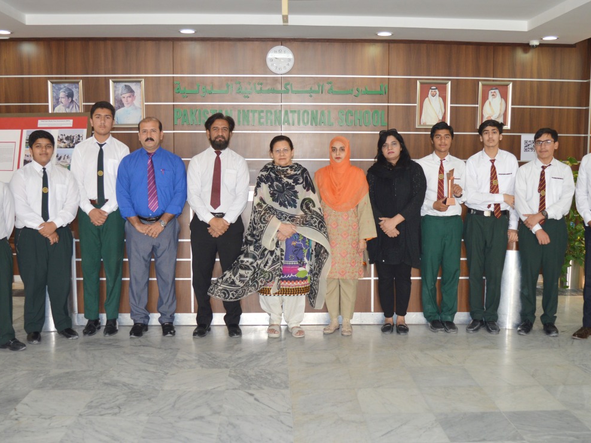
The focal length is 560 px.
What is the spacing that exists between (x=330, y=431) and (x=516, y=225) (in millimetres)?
2783

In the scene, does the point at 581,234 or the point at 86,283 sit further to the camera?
the point at 581,234

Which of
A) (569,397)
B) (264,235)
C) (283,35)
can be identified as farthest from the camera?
(283,35)

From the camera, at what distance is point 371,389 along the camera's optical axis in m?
3.55

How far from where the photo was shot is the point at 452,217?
4.82 m

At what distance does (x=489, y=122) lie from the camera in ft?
15.8

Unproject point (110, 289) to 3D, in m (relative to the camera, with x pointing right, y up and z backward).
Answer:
(-1.60, -0.59, -4.85)

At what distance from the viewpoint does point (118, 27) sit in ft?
17.8

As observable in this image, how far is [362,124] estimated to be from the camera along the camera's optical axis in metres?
5.98

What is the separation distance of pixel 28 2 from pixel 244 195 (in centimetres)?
259

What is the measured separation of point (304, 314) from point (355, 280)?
604 millimetres

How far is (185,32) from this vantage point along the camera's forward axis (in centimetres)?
562

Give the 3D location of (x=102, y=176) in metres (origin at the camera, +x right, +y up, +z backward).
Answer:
(-1.63, 0.39, -4.74)

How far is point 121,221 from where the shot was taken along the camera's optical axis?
15.7ft

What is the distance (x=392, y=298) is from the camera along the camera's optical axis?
4904 millimetres

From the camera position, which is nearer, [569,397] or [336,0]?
[569,397]

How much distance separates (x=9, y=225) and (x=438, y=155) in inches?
141

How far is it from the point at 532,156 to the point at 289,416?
181 inches

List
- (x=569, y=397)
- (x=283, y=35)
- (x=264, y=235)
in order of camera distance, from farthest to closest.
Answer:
(x=283, y=35) → (x=264, y=235) → (x=569, y=397)

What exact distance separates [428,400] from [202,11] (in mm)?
3946

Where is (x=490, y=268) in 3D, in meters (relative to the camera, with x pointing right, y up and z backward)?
(1.70, -0.41, -4.86)

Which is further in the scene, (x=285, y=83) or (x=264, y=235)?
(x=285, y=83)

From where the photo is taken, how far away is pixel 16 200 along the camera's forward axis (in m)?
4.48
